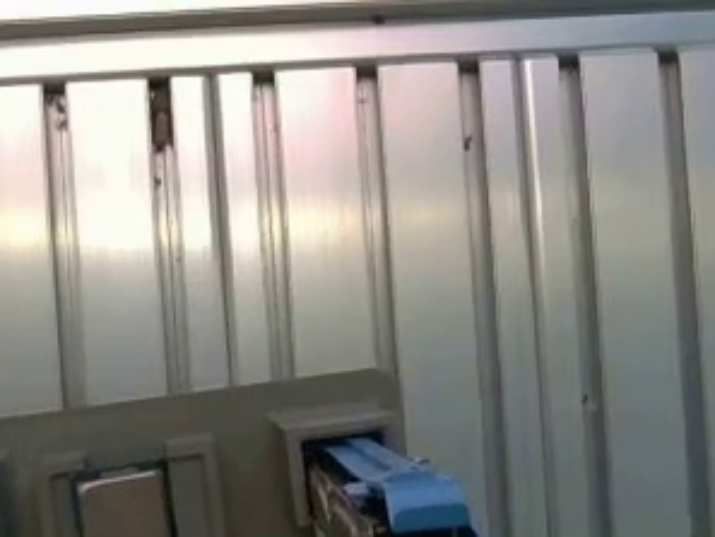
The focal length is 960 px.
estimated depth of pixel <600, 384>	38.5 centimeters
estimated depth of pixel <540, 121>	38.7 centimeters
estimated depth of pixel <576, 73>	39.5 centimeters
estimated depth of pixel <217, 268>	36.1 centimeters
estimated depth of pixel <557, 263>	38.3 centimeters
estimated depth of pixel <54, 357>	34.8 centimeters
